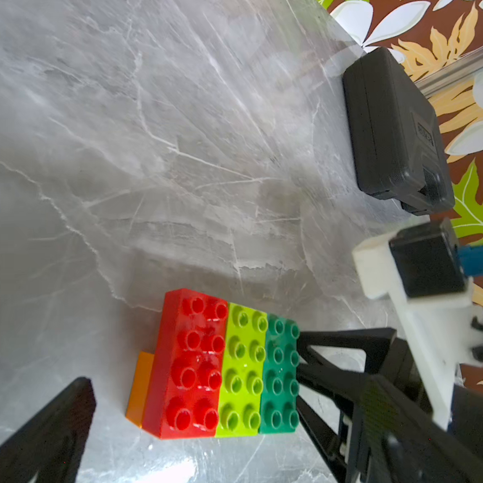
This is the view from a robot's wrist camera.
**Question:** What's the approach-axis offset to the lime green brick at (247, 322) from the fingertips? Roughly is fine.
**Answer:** 7 cm more.

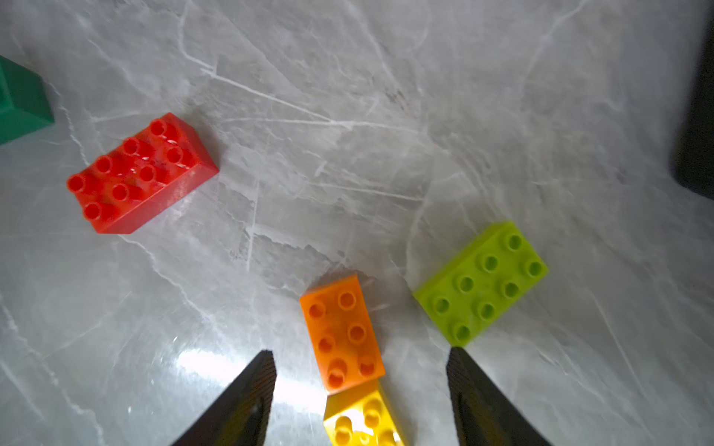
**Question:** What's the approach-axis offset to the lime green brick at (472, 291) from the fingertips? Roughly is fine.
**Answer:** 4 cm more.

